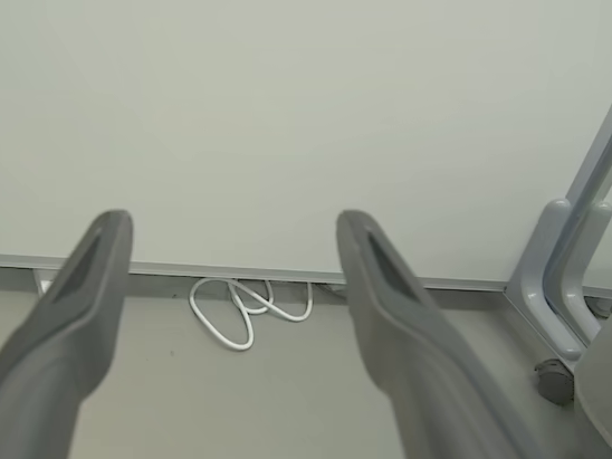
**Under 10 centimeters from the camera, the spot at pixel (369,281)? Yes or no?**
yes

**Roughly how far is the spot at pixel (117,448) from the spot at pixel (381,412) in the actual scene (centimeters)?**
34.0 centimeters

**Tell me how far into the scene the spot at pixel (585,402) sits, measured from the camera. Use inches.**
26.7 inches

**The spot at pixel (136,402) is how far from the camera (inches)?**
26.6 inches

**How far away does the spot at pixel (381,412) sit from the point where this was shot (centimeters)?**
75.5 centimeters

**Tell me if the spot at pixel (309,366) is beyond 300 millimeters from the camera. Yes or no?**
yes

